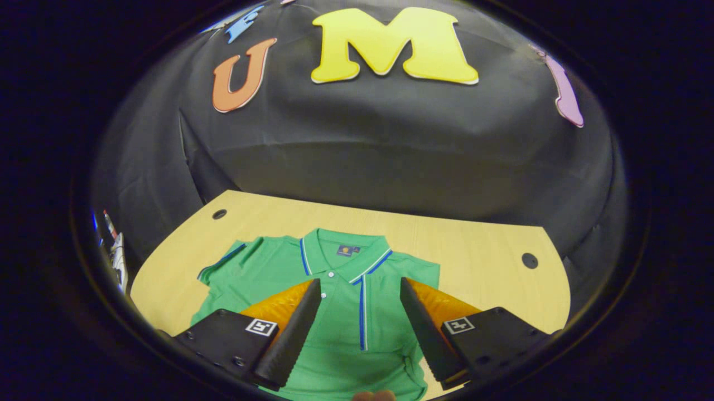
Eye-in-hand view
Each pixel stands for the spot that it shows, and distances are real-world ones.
The estimated distance from the spot at x=274, y=326 to the spot at x=403, y=148 is 36.7 cm.
The distance from the camera to the spot at x=501, y=182 comes out to 30.4 cm.
Looking through the camera, the spot at x=371, y=235 is about 35.6 cm away.
Between the spot at x=274, y=326 and the spot at x=343, y=82, the nearer to the camera turns out to be the spot at x=274, y=326.
Measured from the camera, the farther of the spot at x=488, y=138 and the spot at x=322, y=143 is the spot at x=322, y=143.
The estimated depth of the spot at x=403, y=148 from the camera is 33.9 cm.
